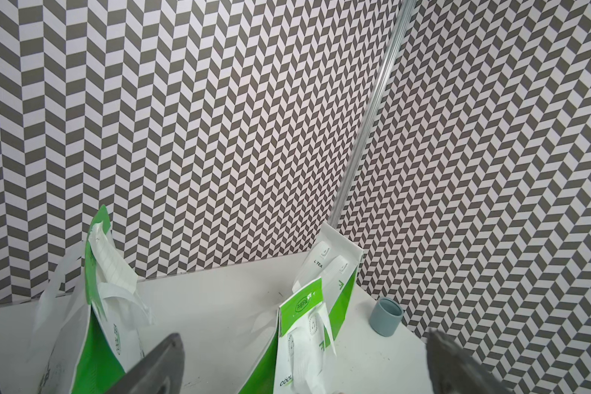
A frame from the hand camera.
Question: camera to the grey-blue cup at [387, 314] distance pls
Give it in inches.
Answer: 26.4 in

